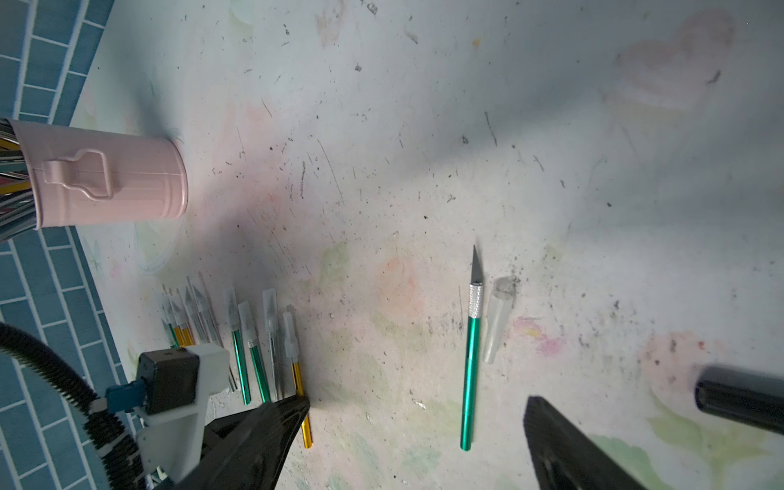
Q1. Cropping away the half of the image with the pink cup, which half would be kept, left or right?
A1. Right

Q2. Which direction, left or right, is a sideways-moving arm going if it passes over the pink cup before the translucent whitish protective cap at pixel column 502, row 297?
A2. Right

